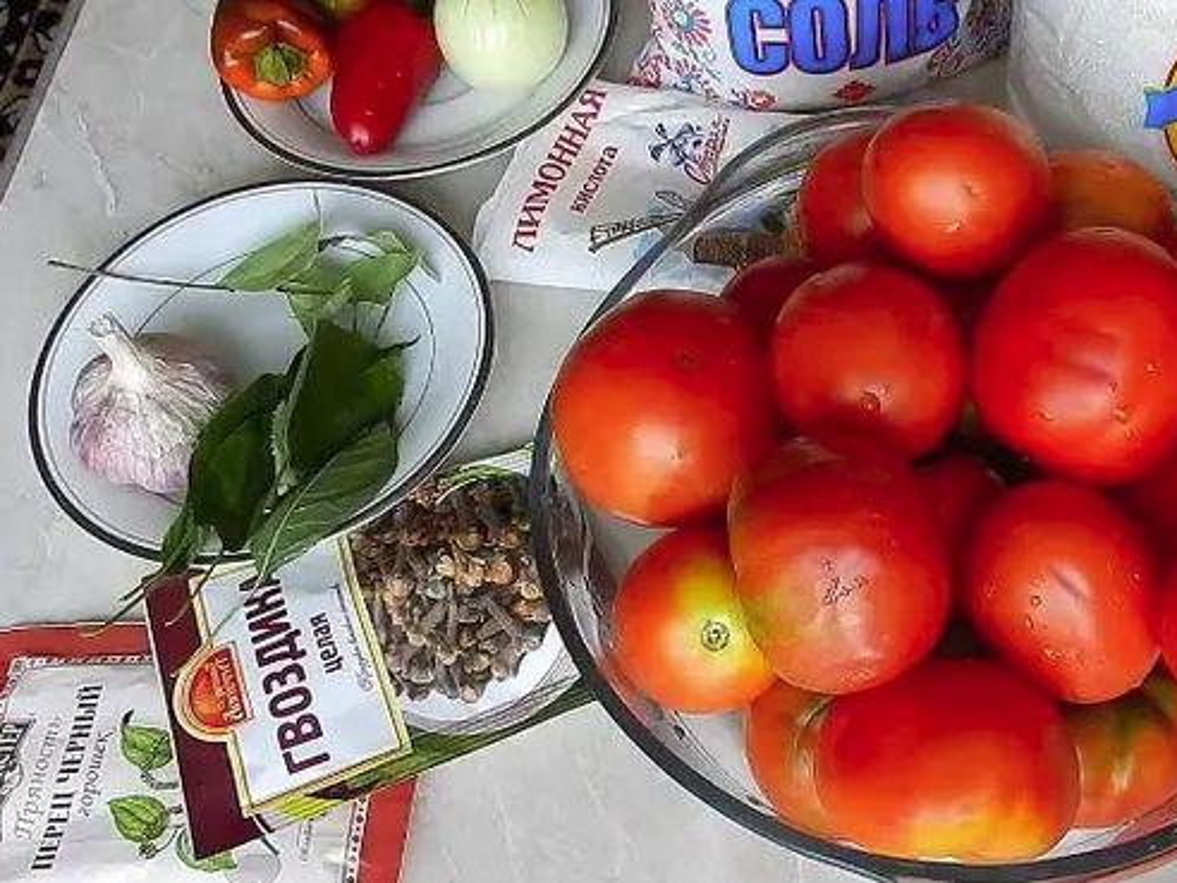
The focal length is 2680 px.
The z-distance from the camera to the citric acid packet at pixel (606,183) is 912 millimeters.
The z-distance from the camera to the spice packet at pixel (357,656) is 820 millimeters.
The z-distance from the camera to the red tomato at pixel (948,766) is 654 millimeters.
The z-distance from the camera to the green herb sprig at pixel (297,410) is 843 millimeters.
